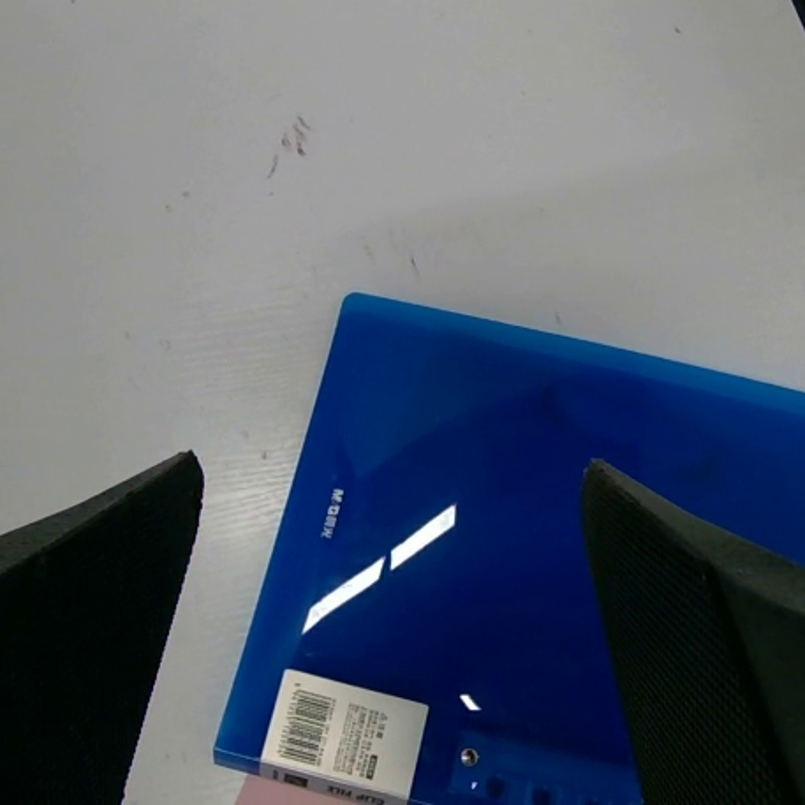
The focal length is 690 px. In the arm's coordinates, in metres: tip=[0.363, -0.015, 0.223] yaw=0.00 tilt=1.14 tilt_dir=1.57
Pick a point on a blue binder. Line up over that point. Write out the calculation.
Blue binder: pixel (428, 583)
Going straight down, the gripper lands at: (403, 524)
Gap right in the picture ~ 0.013 m
Gap up in the picture ~ -0.029 m
Picture right, in the arm's axes = (cos(yaw), sin(yaw)) = (cos(0.00), sin(0.00)) = (1.000, 0.000)
Picture up, in the arm's axes = (-sin(yaw), cos(yaw)) = (0.000, 1.000)
Move = gap right * picture right + gap up * picture up = 0.013 * (1.000, 0.000) + (-0.029) * (0.000, 1.000) = (0.013, -0.029) m
Goal = tip + move = (0.363, -0.015) + (0.013, -0.029) = (0.376, -0.044) m
Length of the move = sqrt(0.013**2 + (-0.029)**2) = 0.032 m
Lined up before moving (within 0.02 m)? 0.032 >= 0.02, so no
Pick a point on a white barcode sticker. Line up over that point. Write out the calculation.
White barcode sticker: pixel (342, 742)
Going straight down, the gripper lands at: (403, 524)
Gap right in the picture ~ -0.026 m
Gap up in the picture ~ -0.100 m
Picture right, in the arm's axes = (cos(yaw), sin(yaw)) = (cos(0.00), sin(0.00)) = (1.000, 0.000)
Picture up, in the arm's axes = (-sin(yaw), cos(yaw)) = (0.000, 1.000)
Move = gap right * picture right + gap up * picture up = -0.026 * (1.000, 0.000) + (-0.100) * (0.000, 1.000) = (-0.026, -0.100) m
Goal = tip + move = (0.363, -0.015) + (-0.026, -0.100) = (0.337, -0.115) m
Length of the move = sqrt((-0.026)**2 + (-0.100)**2) = 0.103 m
Lined up before moving (within 0.02 m)? 0.103 >= 0.02, so no
